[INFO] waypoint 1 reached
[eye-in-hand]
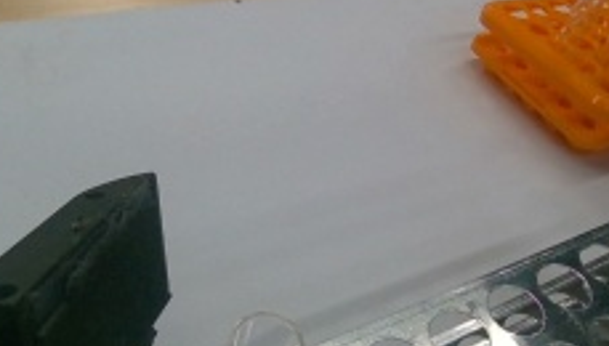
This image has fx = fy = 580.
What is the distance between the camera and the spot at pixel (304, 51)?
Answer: 0.400 m
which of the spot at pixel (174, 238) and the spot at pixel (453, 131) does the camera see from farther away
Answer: the spot at pixel (453, 131)
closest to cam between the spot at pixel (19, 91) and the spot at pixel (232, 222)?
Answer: the spot at pixel (232, 222)
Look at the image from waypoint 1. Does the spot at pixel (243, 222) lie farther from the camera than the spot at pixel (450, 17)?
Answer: nope
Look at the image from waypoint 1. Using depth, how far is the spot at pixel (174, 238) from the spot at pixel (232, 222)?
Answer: 0.028 m
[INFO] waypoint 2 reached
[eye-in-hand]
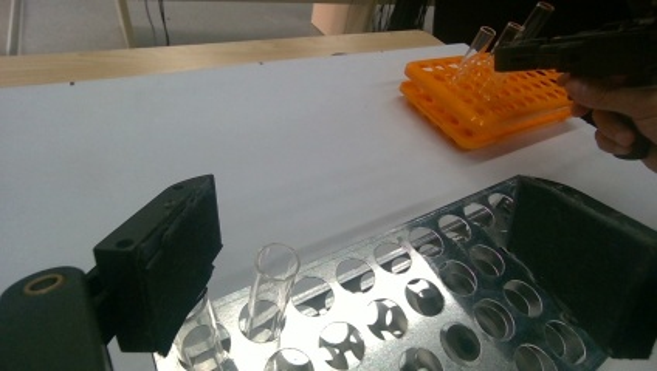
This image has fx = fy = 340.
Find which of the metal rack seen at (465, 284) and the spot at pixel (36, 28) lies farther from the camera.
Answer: the spot at pixel (36, 28)
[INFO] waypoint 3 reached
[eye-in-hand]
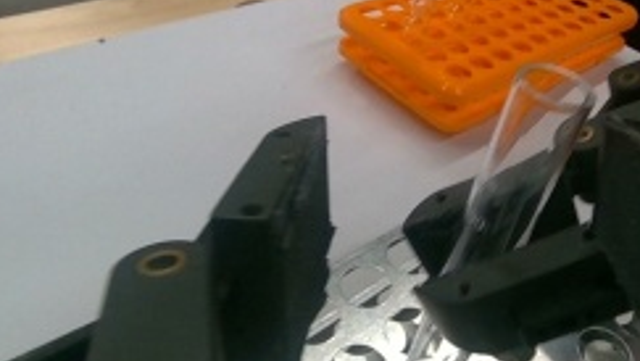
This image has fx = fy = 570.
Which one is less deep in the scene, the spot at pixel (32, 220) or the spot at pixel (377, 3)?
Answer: the spot at pixel (32, 220)
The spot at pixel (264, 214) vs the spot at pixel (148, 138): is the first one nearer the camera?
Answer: yep
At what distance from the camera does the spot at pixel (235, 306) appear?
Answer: 0.085 m
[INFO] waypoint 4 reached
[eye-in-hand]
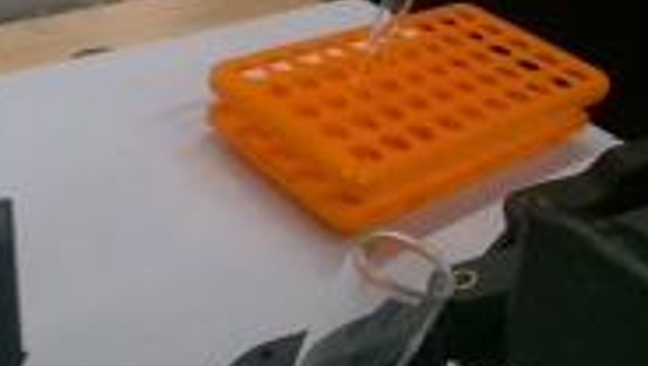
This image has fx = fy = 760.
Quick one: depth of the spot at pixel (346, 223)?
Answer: 0.397 m
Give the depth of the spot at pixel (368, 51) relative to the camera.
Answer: 0.480 m
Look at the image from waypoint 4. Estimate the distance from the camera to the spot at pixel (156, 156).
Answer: 0.429 m
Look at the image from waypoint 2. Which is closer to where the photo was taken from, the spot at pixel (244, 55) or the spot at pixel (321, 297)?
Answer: the spot at pixel (321, 297)
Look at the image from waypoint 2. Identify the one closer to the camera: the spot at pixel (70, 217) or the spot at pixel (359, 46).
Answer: the spot at pixel (70, 217)
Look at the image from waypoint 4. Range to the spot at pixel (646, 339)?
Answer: 0.078 m
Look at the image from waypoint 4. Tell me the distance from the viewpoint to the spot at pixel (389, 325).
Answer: 0.110 m
